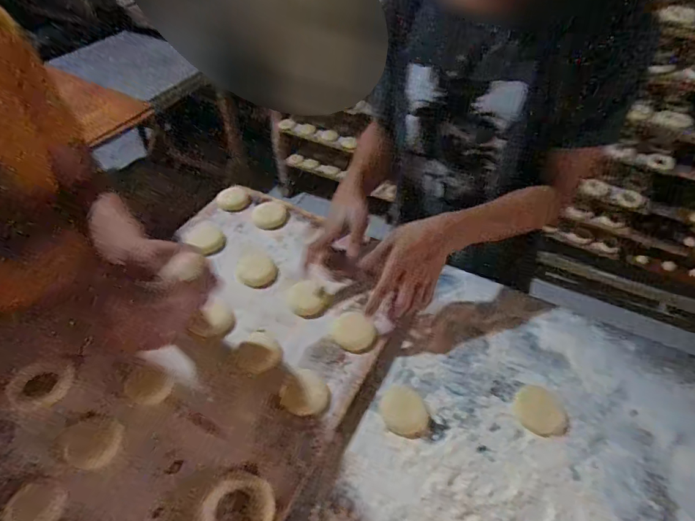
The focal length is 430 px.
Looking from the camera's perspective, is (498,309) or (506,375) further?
(498,309)

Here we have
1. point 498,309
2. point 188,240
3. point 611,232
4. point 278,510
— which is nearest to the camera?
point 278,510

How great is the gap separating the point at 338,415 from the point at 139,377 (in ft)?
0.861

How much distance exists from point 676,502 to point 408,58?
2.322ft

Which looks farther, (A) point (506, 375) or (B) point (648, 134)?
(B) point (648, 134)

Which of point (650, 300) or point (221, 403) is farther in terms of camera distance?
point (650, 300)

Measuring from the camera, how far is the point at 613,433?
560 millimetres

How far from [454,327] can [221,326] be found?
0.350 m

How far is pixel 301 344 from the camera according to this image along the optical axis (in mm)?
635

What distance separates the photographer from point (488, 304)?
2.243ft

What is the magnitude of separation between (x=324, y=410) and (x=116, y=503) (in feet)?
0.828

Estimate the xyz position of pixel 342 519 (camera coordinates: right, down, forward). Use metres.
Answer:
(-0.005, 0.297, 0.494)

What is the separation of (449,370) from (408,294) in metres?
0.126

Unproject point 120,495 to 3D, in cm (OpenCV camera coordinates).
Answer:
(-25.6, 26.4, 48.4)

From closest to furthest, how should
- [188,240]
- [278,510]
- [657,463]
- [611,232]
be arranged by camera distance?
[278,510]
[657,463]
[188,240]
[611,232]

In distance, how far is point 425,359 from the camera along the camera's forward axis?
63.3 cm

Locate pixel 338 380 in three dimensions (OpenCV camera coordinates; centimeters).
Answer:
(-1.3, 16.3, 58.6)

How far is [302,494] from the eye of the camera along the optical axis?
19.48 inches

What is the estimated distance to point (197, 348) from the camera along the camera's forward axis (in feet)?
1.970

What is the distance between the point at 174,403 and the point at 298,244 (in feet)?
1.018

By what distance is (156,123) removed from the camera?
1437mm

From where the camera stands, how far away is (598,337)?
25.91 inches

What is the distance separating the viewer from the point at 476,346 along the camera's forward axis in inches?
25.45
